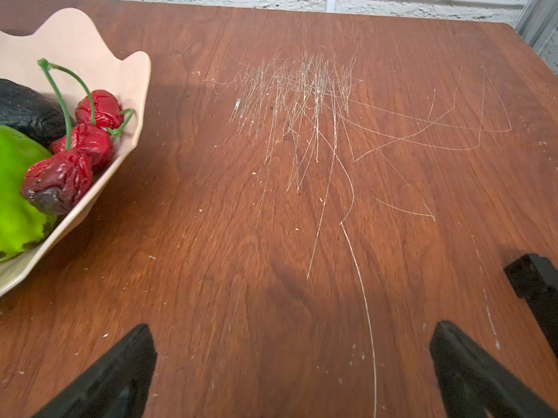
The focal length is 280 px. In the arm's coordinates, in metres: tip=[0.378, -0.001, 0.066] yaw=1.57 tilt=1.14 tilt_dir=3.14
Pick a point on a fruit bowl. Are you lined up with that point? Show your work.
Fruit bowl: pixel (6, 56)
Spot straight below the gripper: (290, 366)
Offset right in the picture ≈ -0.225 m
Offset up in the picture ≈ 0.195 m
Picture right, in the arm's axes = (cos(yaw), sin(yaw)) = (cos(1.57), sin(1.57)) = (0.001, 1.000)
Picture up, in the arm's axes = (-sin(yaw), cos(yaw)) = (-1.000, 0.001)
Move = offset right * picture right + offset up * picture up = -0.225 * (0.001, 1.000) + 0.195 * (-1.000, 0.001) = (-0.195, -0.225) m
Goal = tip + move = (0.378, -0.001) + (-0.195, -0.225) = (0.183, -0.226) m
Distance to move = sqrt((-0.195)^2 + (-0.225)^2) = 0.298 m
Lined up (within 0.02 m)? 0.298 >= 0.02, so no
